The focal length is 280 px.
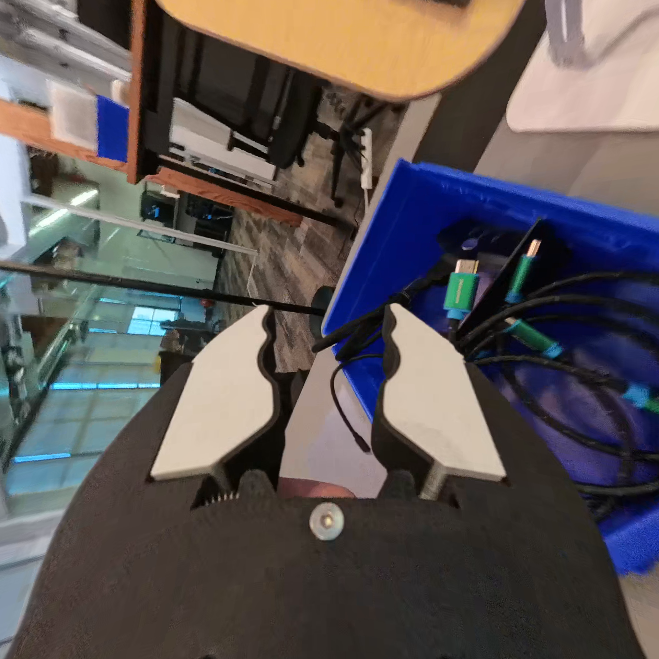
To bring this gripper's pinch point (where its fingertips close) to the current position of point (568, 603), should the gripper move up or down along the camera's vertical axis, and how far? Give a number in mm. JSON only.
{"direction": "down", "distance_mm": 52}

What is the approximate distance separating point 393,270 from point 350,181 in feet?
6.056

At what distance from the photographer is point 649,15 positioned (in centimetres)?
19.6

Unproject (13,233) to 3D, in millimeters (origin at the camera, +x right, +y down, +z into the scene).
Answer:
(-3307, -1002, 2897)

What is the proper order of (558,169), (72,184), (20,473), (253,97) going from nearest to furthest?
(558,169), (253,97), (20,473), (72,184)

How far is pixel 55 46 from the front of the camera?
2592 mm

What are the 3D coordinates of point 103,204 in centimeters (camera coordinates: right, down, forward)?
(-399.4, -220.5, 488.5)

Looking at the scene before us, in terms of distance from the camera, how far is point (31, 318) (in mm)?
3959

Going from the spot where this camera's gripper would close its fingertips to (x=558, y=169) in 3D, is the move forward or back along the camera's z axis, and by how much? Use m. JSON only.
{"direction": "forward", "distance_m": 0.095}

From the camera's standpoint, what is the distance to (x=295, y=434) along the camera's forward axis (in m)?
0.668

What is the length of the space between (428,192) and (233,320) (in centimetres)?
486.9

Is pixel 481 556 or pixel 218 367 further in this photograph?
pixel 218 367

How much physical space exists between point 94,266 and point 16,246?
4.474 ft

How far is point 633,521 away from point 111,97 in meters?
4.581

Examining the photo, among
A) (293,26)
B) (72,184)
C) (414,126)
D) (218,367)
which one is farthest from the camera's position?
(72,184)

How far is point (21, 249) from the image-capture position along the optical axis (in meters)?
2.922

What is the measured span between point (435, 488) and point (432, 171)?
242 millimetres

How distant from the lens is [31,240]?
3124 millimetres

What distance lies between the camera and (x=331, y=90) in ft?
4.043

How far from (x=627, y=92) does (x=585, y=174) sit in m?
0.054

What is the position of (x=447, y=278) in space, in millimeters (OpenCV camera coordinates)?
(110, -47, 257)

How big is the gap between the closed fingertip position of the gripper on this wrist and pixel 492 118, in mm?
317

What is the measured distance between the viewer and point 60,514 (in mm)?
3458

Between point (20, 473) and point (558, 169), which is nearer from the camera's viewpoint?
point (558, 169)

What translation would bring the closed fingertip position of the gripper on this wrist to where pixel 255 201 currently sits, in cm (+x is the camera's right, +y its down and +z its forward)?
(-63.6, -108.7, 223.5)

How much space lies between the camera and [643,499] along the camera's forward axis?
16.2 centimetres

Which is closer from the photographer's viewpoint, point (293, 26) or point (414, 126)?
point (293, 26)
